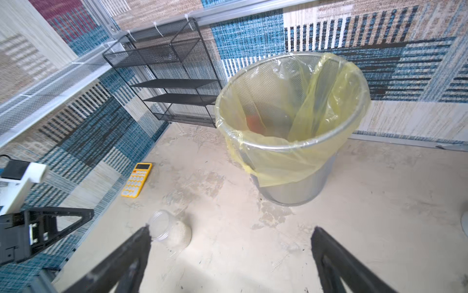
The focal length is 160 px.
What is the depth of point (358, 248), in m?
0.364
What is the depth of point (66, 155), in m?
0.582
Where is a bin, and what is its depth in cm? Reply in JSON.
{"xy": [291, 106], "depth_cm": 44.2}
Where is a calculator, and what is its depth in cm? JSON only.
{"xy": [134, 185], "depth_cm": 66.4}
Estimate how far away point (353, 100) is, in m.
0.271
